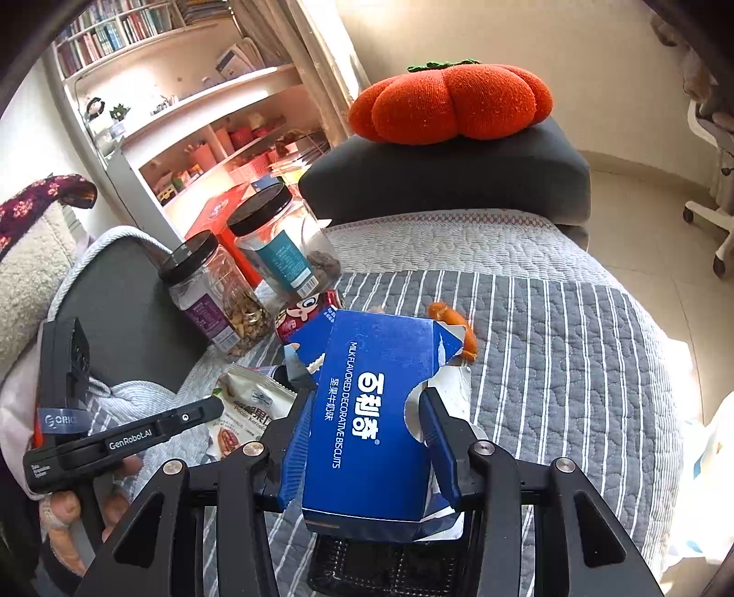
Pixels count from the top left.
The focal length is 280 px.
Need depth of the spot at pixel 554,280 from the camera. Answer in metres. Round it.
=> Somewhere near 0.28 metres.
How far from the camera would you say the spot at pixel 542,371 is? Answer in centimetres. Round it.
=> The spot at pixel 542,371 sits about 23 centimetres away.
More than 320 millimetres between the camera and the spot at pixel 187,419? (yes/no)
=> No
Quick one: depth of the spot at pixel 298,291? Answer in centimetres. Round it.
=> It's about 37 centimetres away.
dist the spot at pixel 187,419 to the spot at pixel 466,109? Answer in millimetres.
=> It comes to 445 millimetres.
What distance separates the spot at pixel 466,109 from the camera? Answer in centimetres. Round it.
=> Roughly 27 centimetres from the viewpoint.
